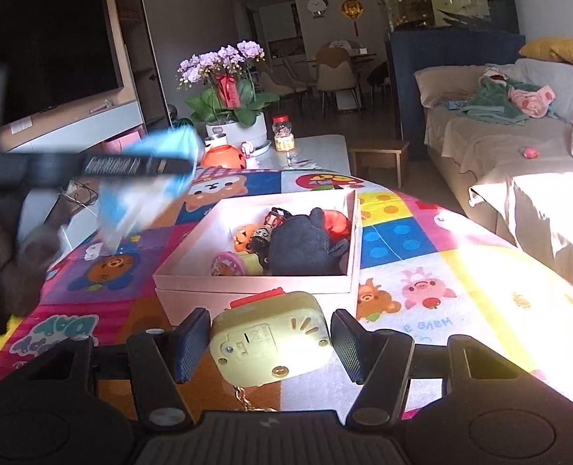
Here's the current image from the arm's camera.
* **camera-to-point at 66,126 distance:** 177.3 cm
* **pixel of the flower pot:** 248,136
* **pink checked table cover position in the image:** can't see any pink checked table cover
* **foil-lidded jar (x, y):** not in this picture
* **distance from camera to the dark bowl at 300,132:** no dark bowl visible
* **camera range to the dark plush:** 33.0 cm
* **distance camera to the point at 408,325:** 29.9 cm
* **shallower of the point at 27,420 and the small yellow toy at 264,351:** the point at 27,420
